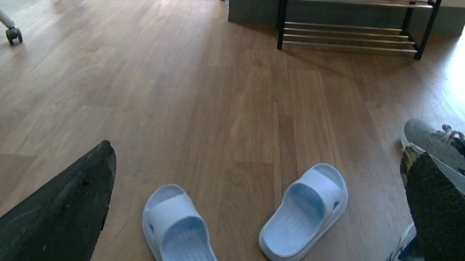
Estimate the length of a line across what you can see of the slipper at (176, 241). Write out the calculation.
True span ~ 9.7 cm
Endpoints: (151, 251), (207, 230)
Span in the image = sqrt((207 - 151)**2 + (251 - 230)**2) = 60 px
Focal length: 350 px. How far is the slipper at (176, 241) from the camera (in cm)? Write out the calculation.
Distance = focal length * true span / span in the image = 350 * 9.7 / 60 = 56.6 cm
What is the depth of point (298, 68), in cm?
108.1
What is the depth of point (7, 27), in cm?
129.6
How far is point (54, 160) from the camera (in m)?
0.753
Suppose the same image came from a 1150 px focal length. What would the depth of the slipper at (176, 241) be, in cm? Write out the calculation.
Distance = focal length * true span / span in the image = 1150 * 9.7 / 60 = 185.9 cm
